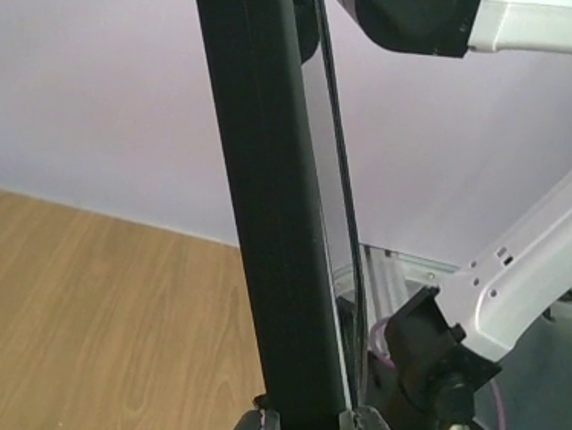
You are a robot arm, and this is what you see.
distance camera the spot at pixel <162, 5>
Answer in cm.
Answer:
65.0cm.
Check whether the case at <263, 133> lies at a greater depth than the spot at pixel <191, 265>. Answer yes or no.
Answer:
No.
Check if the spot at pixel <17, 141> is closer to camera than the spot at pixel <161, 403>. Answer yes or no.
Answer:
No.
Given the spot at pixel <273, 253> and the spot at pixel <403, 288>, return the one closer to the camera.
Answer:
The spot at pixel <273, 253>.
